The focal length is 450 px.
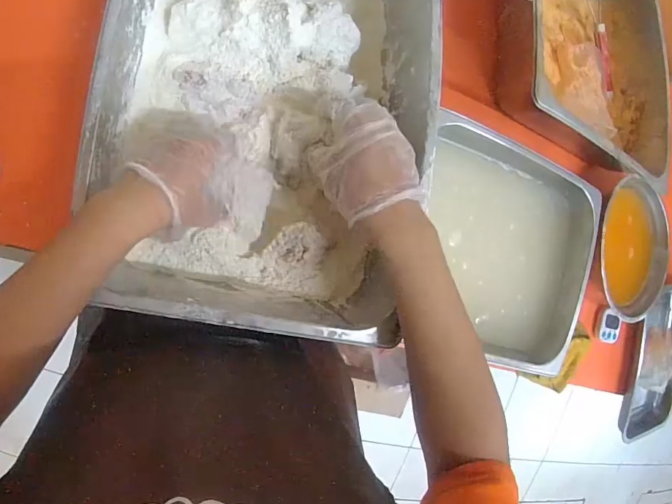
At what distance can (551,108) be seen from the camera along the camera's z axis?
1.636 ft

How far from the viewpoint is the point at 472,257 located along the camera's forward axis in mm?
574

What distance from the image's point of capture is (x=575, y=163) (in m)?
0.654

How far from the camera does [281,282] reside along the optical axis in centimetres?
49.9

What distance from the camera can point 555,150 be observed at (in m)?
0.644

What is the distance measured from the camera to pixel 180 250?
46.6 centimetres

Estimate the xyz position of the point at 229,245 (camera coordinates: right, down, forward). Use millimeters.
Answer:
(-113, -7, 471)

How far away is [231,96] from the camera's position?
0.467m

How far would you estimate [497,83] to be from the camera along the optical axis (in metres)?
0.631

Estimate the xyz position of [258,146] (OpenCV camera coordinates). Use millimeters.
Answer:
(-77, -110, 458)

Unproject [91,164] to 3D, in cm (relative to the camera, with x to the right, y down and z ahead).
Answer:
(-20.8, -8.1, 34.5)

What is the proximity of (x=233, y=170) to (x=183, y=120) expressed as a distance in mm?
70

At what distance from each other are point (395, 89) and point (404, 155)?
137 millimetres

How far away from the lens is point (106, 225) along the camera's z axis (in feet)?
1.010
